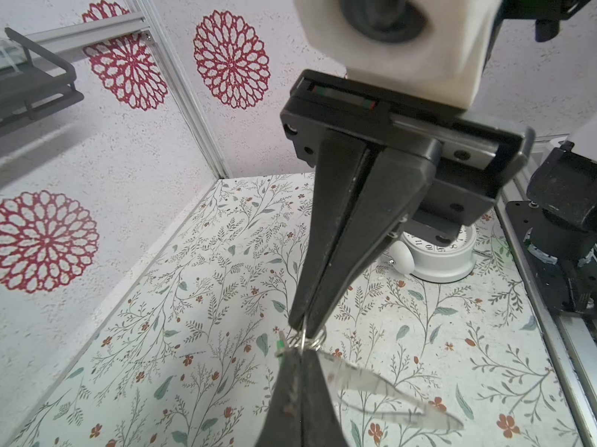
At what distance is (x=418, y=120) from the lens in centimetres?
10.2

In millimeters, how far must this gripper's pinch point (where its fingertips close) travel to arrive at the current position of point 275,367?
300

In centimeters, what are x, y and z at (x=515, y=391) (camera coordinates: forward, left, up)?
(27.3, -23.6, -17.0)

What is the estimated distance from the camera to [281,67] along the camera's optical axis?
0.614 metres

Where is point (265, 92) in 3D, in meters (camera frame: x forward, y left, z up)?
(0.663, 0.088, 0.326)

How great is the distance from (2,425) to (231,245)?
0.441 m

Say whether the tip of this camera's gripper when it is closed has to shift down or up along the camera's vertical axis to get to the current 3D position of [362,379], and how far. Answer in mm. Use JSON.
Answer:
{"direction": "down", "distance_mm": 128}

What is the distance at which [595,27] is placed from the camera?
42.7cm

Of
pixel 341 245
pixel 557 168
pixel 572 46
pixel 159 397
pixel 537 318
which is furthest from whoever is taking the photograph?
pixel 572 46

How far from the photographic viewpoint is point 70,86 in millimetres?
410

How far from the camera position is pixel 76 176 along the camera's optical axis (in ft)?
1.640

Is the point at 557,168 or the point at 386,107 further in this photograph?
the point at 557,168

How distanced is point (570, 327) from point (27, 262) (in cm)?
80.5

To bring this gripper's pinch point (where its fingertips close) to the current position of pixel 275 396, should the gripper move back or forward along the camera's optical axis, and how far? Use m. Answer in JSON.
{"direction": "back", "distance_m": 0.024}

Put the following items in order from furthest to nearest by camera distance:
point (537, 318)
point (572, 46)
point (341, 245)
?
point (572, 46) > point (537, 318) > point (341, 245)

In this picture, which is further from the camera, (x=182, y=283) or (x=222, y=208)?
(x=222, y=208)

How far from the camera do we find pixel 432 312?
13.90 inches

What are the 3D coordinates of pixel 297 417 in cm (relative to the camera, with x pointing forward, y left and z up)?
(6.4, 0.0, -4.6)

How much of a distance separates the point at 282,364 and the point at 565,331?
395mm

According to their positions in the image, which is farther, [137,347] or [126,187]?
[126,187]

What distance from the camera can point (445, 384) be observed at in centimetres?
29.2

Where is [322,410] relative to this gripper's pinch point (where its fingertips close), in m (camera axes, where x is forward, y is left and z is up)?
(-0.030, -0.007, 0.005)

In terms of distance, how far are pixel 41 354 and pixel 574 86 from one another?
109.5 centimetres

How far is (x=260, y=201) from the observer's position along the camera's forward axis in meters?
0.657

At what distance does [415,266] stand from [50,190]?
652 millimetres

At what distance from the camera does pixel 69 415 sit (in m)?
0.385

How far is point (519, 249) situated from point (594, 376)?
16.2 centimetres
